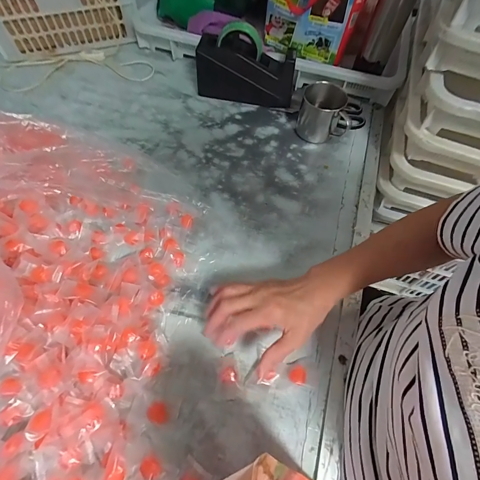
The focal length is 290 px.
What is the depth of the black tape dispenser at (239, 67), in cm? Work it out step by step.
Edge pixels: (196, 68), (294, 68)
True size ≈ 20.3 cm
Size in pixels = 294 - 196 = 98 px
Depth = focal length * true size / size in pixels = 290 * 20.3 / 98 = 60.1 cm
